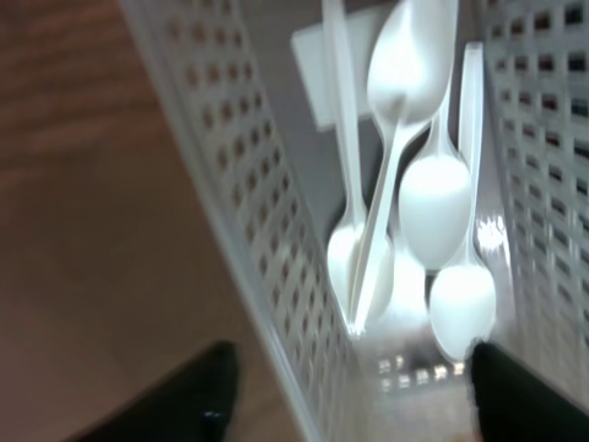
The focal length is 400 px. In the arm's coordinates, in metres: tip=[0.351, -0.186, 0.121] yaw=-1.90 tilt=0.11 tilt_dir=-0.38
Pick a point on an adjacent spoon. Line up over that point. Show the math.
Adjacent spoon: pixel (349, 232)
Spot straight below the gripper: (347, 207)
Gap right in the picture ≈ 0.001 m
Gap up in the picture ≈ -0.012 m
Picture right, in the arm's axes = (cos(yaw), sin(yaw)) = (cos(-1.90), sin(-1.90)) = (-0.323, -0.946)
Picture up, in the arm's axes = (-sin(yaw), cos(yaw)) = (0.946, -0.323)
Move = gap right · picture right + gap up · picture up = 0.001 · (-0.323, -0.946) + (-0.012) · (0.946, -0.323) = (-0.012, 0.003) m
New position = tip + move = (0.351, -0.186) + (-0.012, 0.003) = (0.339, -0.183) m
Distance to move = √((-0.012)² + 0.003²) = 0.012 m
Lined up before moving (within 0.02 m)? 0.012 < 0.02, so yes
